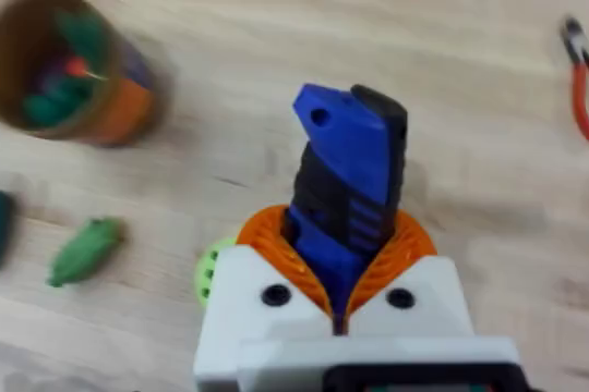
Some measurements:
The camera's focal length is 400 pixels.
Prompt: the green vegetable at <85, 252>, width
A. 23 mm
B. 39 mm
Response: B. 39 mm

